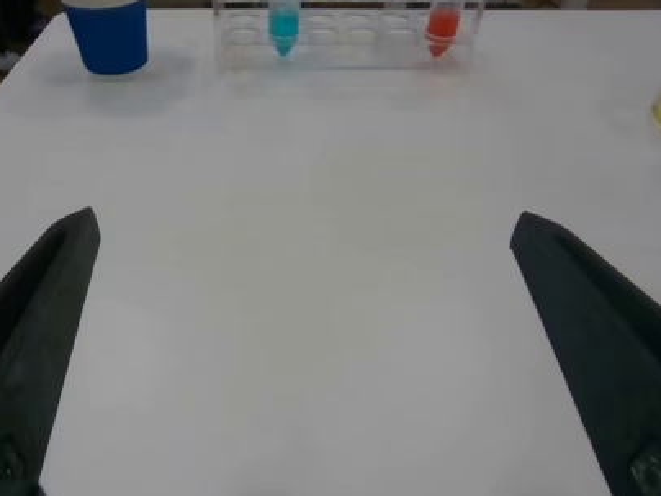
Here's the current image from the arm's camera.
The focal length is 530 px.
1. How far does the camera sit from the cup at x=107, y=12?
A) 806 millimeters B) 413 millimeters
B)
2. Is pixel x=447, y=305 set back farther from the camera than pixel x=550, y=159?
A) Yes B) No
B)
3. Please identify which of pixel x=362, y=454 and pixel x=575, y=64 is nearest the camera.
A) pixel x=575, y=64 B) pixel x=362, y=454
B)
4. I want to know how far pixel x=157, y=434 is from the camera.
A) 1018 millimeters B) 2146 millimeters C) 229 millimeters D) 483 millimeters
C)
